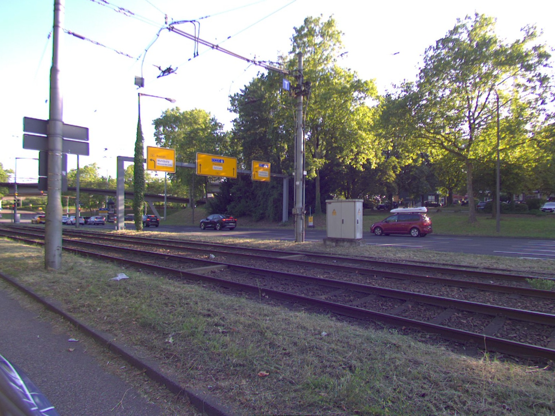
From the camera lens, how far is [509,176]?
31149 mm

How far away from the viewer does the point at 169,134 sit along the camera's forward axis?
229ft

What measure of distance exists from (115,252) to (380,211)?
47.8 m

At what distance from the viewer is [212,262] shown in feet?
32.5

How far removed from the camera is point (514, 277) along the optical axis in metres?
7.68

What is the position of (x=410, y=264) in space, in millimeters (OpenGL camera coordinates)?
(3618, -1495, -9230)

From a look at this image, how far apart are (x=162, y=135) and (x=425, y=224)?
5674cm

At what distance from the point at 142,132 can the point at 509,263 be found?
79.2ft

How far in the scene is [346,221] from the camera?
1299 centimetres

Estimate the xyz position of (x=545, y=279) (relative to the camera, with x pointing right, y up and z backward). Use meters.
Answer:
(5.25, -1.36, -6.55)

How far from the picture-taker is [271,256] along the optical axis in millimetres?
12672

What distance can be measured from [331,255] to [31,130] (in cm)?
914

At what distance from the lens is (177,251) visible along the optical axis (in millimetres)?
14610

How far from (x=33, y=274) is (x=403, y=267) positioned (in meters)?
9.01

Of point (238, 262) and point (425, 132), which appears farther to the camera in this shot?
point (425, 132)

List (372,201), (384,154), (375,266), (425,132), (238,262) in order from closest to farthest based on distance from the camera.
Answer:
(375,266) < (238,262) < (425,132) < (372,201) < (384,154)

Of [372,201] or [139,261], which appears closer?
[139,261]

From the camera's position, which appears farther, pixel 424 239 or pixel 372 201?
pixel 372 201

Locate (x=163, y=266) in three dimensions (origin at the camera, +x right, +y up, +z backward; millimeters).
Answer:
(-3378, -1686, -10450)

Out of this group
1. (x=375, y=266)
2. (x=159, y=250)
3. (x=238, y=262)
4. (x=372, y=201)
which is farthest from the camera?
(x=372, y=201)

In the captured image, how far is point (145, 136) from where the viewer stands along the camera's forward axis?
28855 mm

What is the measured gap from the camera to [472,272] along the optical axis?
8229 millimetres

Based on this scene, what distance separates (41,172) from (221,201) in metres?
41.7
